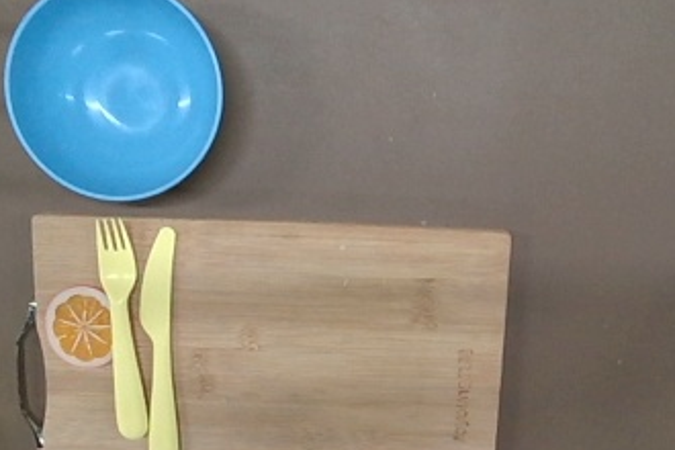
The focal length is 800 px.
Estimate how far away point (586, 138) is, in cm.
54.1
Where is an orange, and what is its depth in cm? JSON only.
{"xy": [76, 324], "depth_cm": 55.3}
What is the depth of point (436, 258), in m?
0.546
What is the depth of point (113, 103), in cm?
52.9
